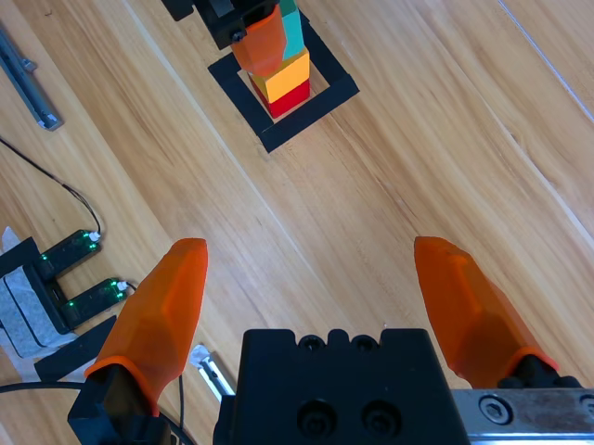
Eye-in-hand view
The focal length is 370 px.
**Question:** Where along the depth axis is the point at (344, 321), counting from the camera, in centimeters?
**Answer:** Roughly 32.5 cm from the viewpoint.

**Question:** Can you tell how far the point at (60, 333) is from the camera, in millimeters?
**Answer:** It's 314 mm away.

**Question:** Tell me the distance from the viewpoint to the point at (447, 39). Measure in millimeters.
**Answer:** Roughly 334 mm from the viewpoint.

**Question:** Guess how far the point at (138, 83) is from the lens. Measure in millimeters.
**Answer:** The point at (138, 83) sits about 344 mm away.

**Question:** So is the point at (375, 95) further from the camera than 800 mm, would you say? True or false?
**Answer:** false

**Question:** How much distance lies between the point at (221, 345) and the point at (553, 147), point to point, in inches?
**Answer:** approx 13.7 in

